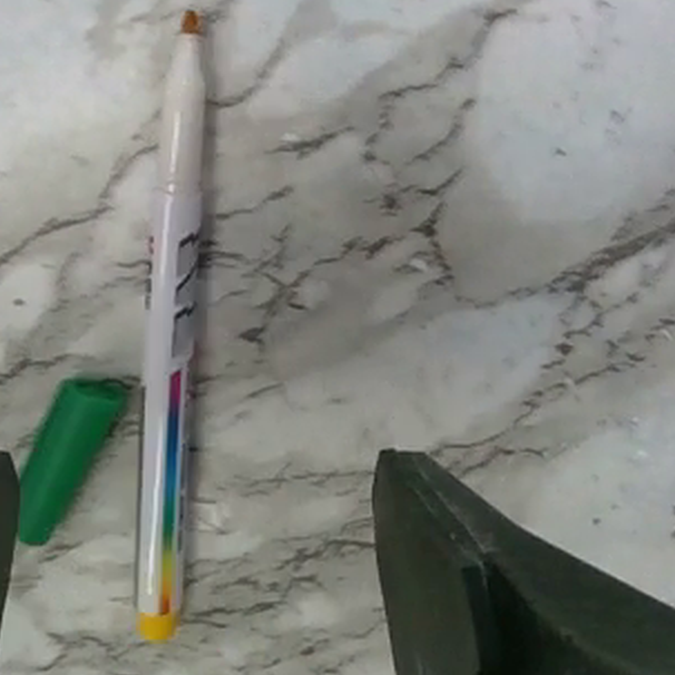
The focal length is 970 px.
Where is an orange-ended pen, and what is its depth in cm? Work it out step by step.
Pixel: (170, 346)
Opposite edges: (153, 640), (188, 11)
Apparent size = √((188 - 153)² + (640 - 11)²) = 630 px
Actual size ≈ 13.5 cm
Distance = focal length × actual size / apparent size = 970 × 13.5 / 630 = 20.8 cm
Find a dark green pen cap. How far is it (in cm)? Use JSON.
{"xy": [67, 453], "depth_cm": 20.7}
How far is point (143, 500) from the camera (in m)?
0.21
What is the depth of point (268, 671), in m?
0.22
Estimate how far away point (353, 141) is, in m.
0.18
